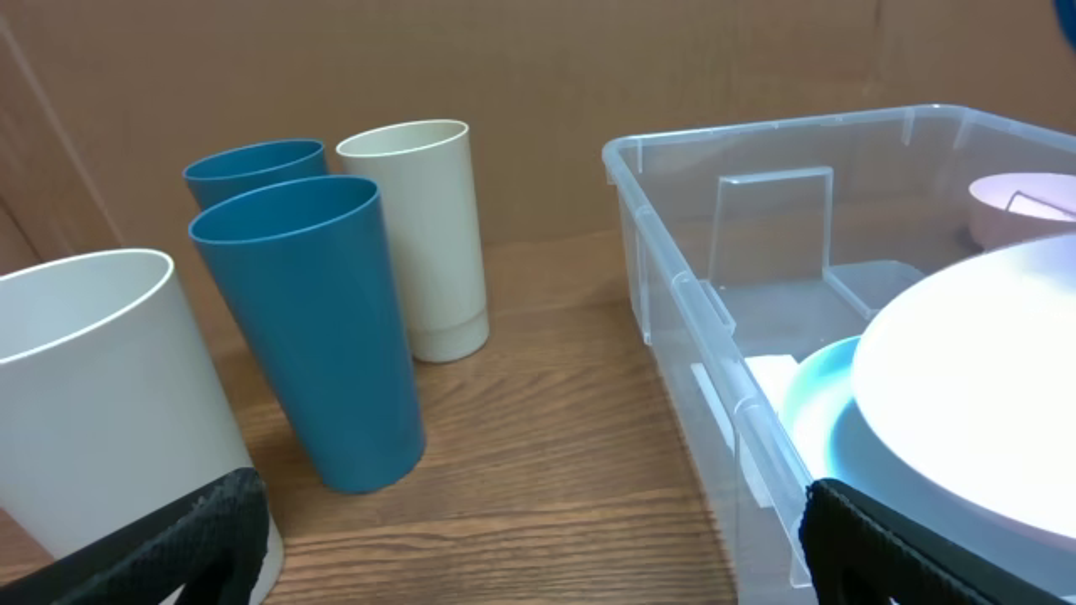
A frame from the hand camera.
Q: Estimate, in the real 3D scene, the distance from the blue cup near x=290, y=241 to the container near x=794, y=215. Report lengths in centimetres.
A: Around 38.7cm.
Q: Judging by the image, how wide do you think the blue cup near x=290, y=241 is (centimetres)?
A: Around 7.4cm.
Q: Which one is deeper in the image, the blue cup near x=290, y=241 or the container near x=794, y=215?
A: The container.
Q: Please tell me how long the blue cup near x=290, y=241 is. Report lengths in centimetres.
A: Around 17.9cm.
